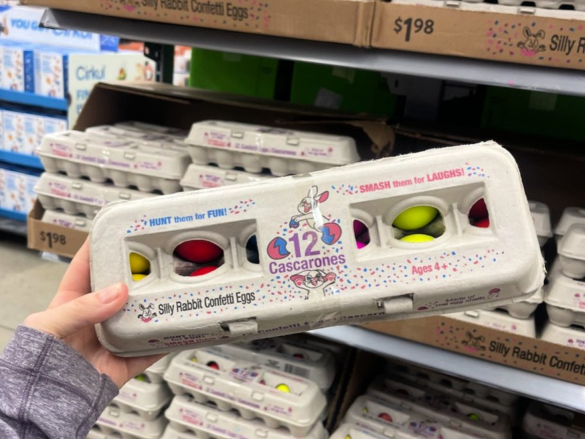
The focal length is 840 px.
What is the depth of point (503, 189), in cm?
59.5
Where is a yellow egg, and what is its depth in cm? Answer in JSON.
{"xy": [415, 217], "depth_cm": 61.9}
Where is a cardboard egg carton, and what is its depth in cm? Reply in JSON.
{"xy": [319, 251], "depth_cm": 60.3}
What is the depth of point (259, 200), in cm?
60.8
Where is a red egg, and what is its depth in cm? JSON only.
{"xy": [199, 251], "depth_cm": 63.3}
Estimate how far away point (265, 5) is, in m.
0.781
